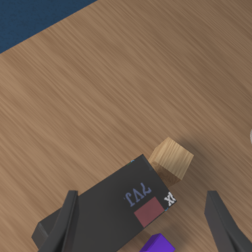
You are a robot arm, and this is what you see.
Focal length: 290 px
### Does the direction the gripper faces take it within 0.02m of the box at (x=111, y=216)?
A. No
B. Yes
A. No

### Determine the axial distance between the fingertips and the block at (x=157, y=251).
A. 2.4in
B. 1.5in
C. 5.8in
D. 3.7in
A. 2.4in

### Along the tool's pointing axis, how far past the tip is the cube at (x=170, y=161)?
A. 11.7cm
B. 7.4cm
A. 11.7cm

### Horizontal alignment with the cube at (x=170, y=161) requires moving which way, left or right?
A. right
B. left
A. right

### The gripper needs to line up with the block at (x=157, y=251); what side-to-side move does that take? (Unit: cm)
right: 1.9cm

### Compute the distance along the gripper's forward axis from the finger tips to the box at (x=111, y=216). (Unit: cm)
2.0cm

